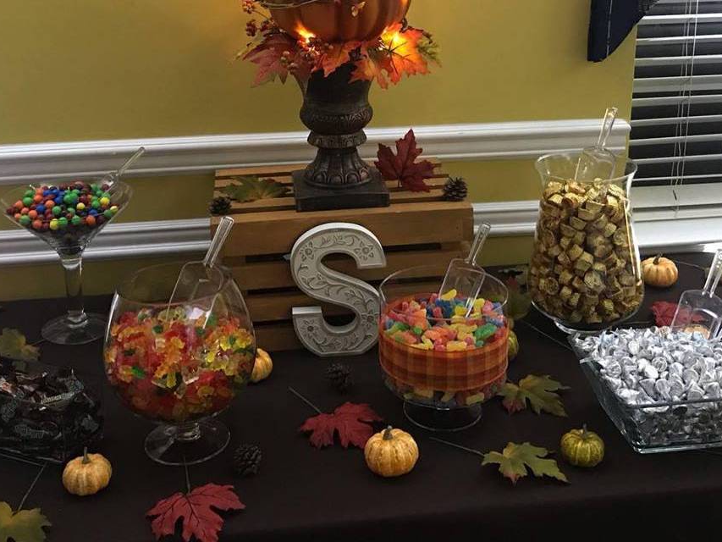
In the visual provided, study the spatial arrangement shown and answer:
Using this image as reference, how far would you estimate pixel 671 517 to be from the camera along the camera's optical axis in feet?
3.13

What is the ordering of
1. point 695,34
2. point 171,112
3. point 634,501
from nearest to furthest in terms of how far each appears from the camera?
point 634,501
point 171,112
point 695,34

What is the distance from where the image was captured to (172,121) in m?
1.42

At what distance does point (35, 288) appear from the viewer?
149 centimetres

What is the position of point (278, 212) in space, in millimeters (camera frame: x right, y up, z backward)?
(-122, 85, -1234)

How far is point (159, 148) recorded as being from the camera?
141 centimetres

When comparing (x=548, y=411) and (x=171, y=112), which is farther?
(x=171, y=112)

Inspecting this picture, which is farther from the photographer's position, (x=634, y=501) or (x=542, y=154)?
(x=542, y=154)

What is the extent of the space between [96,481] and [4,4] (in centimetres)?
80

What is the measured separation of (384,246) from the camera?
49.5 inches

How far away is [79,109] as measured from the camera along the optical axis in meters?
1.40

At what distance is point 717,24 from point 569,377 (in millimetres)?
949

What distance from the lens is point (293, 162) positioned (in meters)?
1.47

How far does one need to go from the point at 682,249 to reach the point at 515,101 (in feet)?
1.49

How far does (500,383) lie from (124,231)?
29.1 inches

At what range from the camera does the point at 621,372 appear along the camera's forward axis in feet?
3.39

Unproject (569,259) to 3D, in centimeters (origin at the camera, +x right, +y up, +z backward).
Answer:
(30, 2, -121)

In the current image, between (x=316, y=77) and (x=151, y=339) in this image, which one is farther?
(x=316, y=77)

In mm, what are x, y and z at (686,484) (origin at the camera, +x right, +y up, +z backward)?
(369, -242, -952)

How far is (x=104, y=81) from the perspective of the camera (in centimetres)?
139

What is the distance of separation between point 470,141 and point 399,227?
1.11 feet

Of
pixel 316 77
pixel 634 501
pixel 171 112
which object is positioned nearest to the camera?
pixel 634 501

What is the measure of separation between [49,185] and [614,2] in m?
0.96
